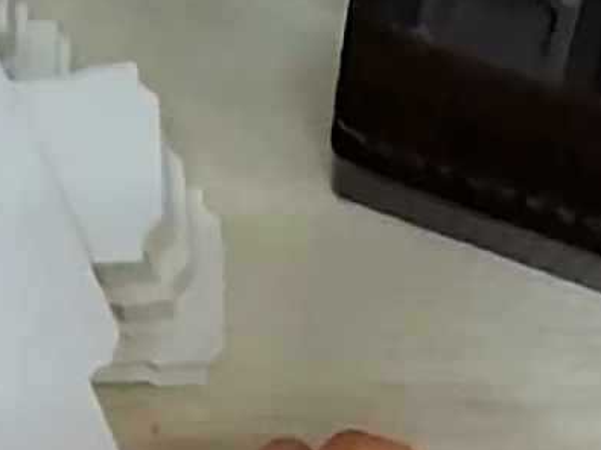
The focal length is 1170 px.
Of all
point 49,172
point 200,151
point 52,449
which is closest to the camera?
point 52,449

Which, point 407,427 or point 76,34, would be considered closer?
point 407,427

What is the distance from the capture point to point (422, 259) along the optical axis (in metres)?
0.34

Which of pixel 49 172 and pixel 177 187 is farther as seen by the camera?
pixel 177 187

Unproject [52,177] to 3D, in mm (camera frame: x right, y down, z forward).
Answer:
(-61, -12, 284)

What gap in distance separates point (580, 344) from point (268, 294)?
0.286 feet

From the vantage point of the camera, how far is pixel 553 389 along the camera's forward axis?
32.4cm

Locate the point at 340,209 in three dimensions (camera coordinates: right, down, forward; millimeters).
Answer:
(12, -5, 346)

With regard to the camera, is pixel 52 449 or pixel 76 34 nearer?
pixel 52 449

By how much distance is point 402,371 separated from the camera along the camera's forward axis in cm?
32.3

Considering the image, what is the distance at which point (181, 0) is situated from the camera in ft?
1.26

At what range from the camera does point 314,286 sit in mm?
332

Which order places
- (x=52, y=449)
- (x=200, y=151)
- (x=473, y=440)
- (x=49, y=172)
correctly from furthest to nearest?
(x=200, y=151) → (x=473, y=440) → (x=49, y=172) → (x=52, y=449)

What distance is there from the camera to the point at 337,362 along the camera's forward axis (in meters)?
0.32

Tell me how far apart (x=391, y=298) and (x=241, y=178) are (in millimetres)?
56

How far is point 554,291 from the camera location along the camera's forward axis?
1.108 ft

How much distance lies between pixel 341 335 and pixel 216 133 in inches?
2.86

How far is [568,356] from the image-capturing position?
1.077 ft

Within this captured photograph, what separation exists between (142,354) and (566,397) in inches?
4.52

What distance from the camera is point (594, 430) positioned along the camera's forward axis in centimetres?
31.8

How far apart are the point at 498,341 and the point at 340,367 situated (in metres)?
0.04

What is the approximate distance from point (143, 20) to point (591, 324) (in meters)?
0.17

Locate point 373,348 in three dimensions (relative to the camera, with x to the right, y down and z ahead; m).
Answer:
(0.020, 0.034, 0.325)
